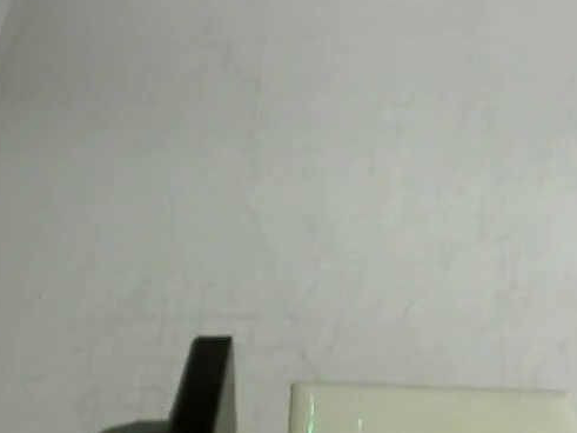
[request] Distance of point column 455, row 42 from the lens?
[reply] 13.4 inches.
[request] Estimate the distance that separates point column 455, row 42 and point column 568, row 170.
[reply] 2.9 inches.
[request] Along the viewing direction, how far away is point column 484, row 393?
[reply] 9.4 inches.
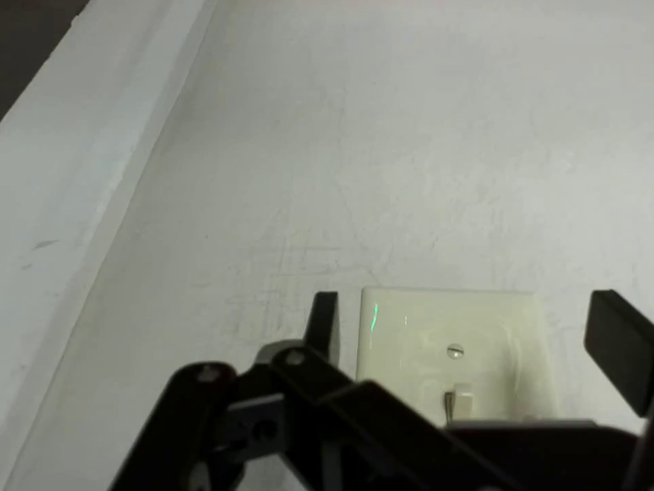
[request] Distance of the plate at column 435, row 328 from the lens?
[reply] 8.3 inches.
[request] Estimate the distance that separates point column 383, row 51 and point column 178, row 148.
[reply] 6.0 inches.
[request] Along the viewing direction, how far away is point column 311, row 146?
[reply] 11.2 inches.
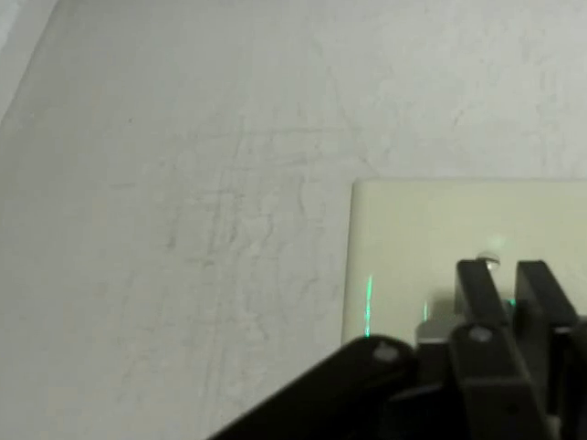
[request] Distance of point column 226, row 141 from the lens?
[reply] 8.9 inches.
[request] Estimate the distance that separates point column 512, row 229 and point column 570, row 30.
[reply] 3.8 inches.
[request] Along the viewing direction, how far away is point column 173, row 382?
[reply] 7.1 inches.
